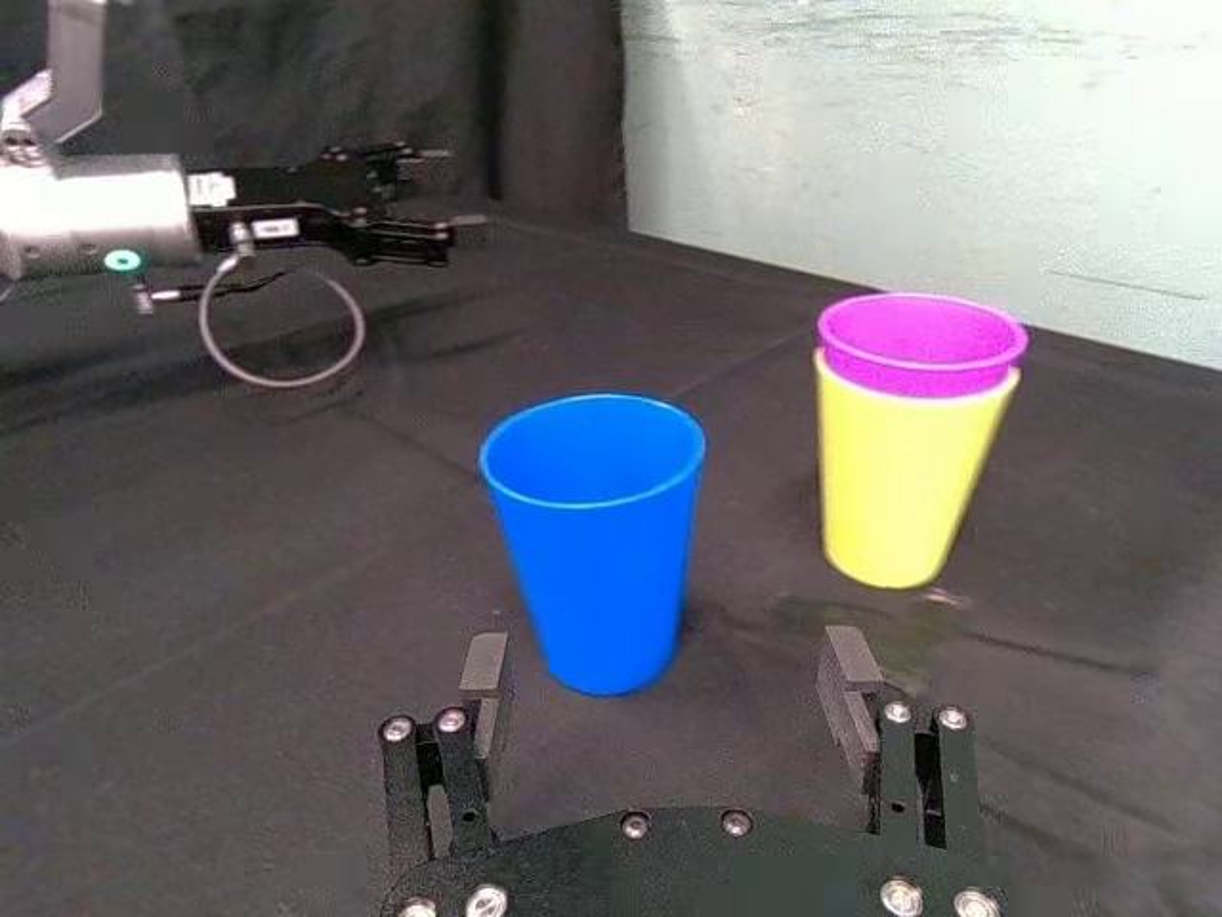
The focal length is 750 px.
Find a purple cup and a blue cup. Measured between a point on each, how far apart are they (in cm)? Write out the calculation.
Purple cup: at (909, 344), depth: about 27.8 cm
Blue cup: at (592, 476), depth: about 25.6 cm
Difference across the image: about 12.6 cm
Depth difference = 27.8 - 25.6 = 2.2 cm
Total distance = sqrt(difference across the image^2 + depth difference^2) = sqrt(12.6^2 + 2.2^2) = 12.8 cm
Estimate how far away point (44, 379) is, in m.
0.49
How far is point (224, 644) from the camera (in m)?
0.27
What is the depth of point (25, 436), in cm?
42.1
